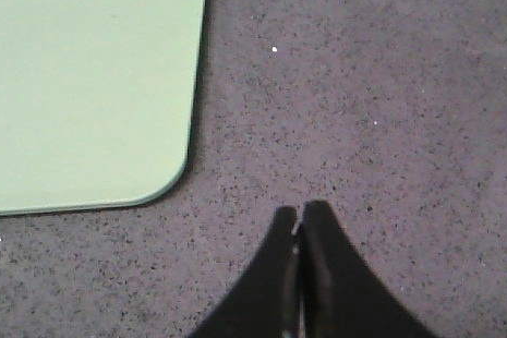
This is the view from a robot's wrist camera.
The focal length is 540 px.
Query: My fingers vs the light green tray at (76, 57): how far apart, left to right, in inches?
Result: Left by 7.5 inches
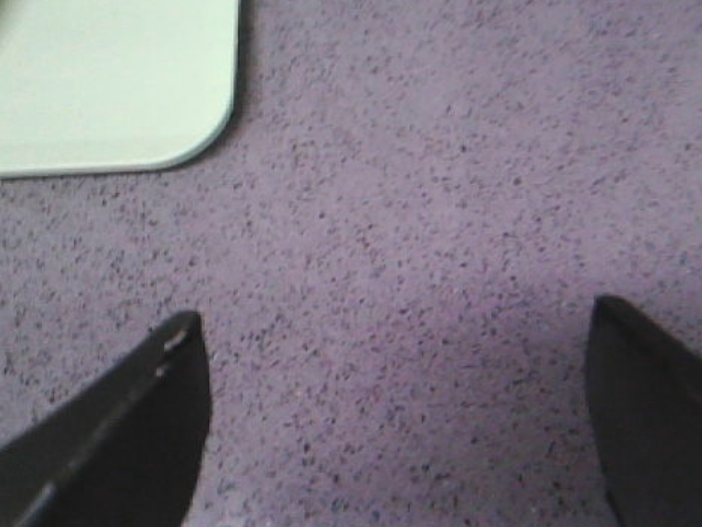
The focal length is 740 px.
Query: My fingers vs the light green tray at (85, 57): how far apart, left to right, in inches?
Result: Left by 5.8 inches
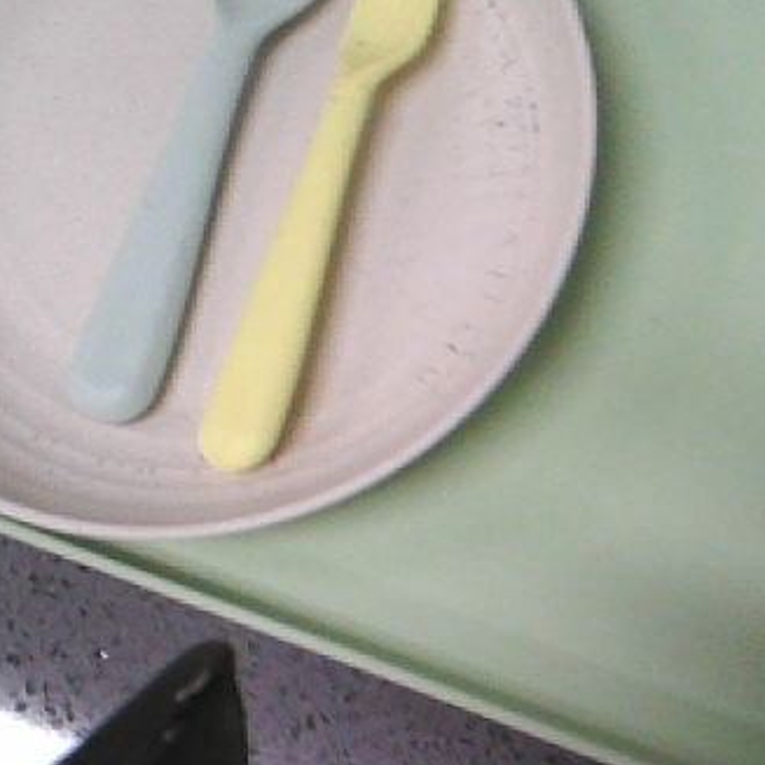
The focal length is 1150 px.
Query: My fingers vs the yellow fork: how far apart, left to right, in inches?
Result: Left by 1.6 inches
